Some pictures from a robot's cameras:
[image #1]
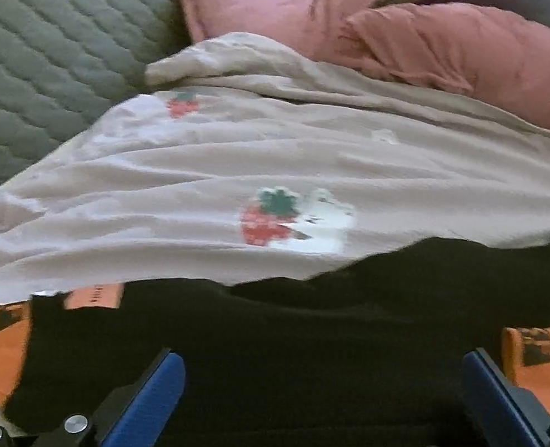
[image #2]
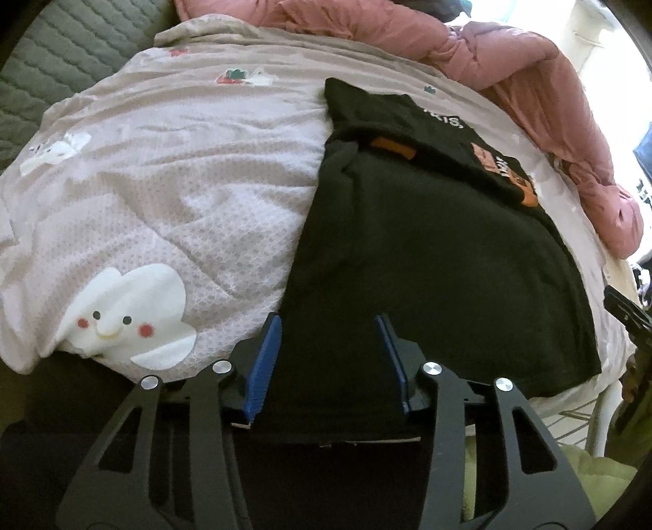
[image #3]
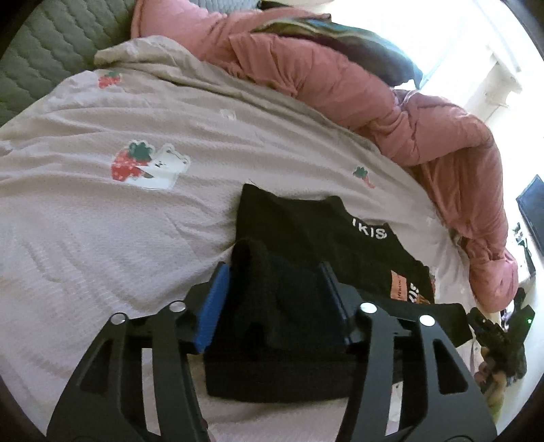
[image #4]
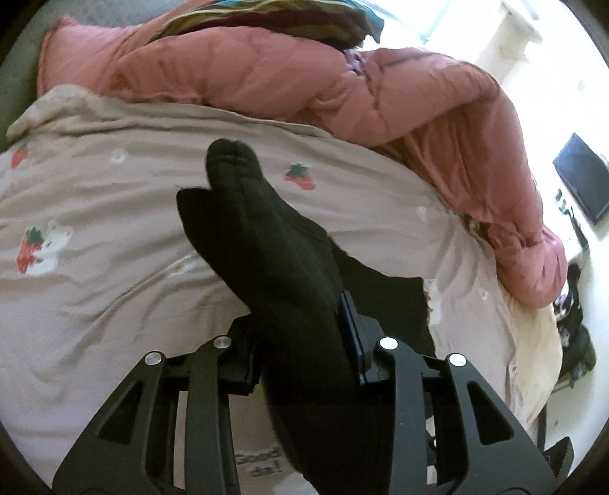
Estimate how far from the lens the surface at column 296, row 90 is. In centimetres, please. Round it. 38 centimeters
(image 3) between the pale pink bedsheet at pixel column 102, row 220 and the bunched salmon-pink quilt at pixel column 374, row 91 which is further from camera the bunched salmon-pink quilt
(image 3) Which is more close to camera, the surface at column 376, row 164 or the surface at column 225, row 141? the surface at column 225, row 141
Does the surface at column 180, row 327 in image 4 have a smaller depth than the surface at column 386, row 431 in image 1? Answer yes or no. no
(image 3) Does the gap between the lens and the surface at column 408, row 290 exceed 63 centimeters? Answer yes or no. no
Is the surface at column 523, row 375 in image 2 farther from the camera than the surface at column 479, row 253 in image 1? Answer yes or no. no
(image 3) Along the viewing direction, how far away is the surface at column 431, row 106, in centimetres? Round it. 42 centimeters
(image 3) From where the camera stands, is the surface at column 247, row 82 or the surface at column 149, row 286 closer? the surface at column 149, row 286
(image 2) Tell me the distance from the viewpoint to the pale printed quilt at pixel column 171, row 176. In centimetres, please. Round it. 14 centimeters
